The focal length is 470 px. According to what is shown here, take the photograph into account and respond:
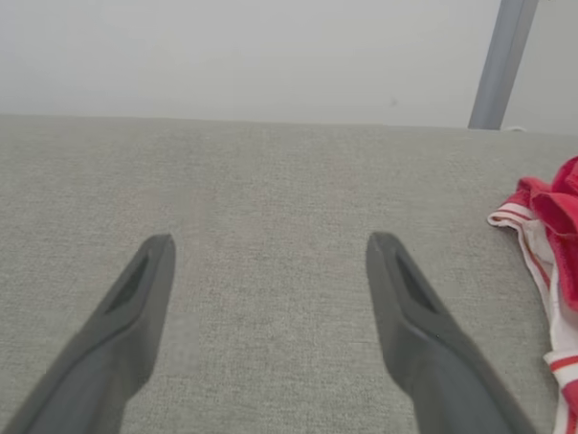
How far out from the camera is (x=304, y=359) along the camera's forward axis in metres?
0.221

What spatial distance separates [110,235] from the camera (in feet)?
0.900

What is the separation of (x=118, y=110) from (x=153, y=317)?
1.850 ft

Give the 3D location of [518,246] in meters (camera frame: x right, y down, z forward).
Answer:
(0.135, 0.017, 0.288)

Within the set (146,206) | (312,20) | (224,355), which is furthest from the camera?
(312,20)

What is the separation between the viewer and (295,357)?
222 mm

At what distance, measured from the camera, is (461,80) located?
60.6 centimetres

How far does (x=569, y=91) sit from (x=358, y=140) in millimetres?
492

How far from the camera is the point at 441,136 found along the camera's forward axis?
40.1 centimetres

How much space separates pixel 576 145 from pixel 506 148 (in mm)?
74

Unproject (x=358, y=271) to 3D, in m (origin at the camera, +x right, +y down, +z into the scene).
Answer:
(0.037, 0.029, 0.262)

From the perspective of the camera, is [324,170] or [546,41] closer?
[324,170]

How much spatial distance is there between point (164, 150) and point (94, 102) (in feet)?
0.964

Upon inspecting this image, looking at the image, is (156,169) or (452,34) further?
(452,34)

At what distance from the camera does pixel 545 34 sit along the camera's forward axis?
64.2 cm

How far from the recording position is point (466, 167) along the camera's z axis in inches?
14.16

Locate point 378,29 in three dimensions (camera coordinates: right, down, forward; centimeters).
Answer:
(10.9, -22.8, 55.8)

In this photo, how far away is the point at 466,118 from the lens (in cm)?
64.6

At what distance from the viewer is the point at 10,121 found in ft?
1.281

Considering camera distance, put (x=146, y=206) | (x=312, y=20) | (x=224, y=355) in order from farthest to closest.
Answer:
(x=312, y=20), (x=146, y=206), (x=224, y=355)

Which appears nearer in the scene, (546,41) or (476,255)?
(476,255)

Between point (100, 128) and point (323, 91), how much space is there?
12.38 inches
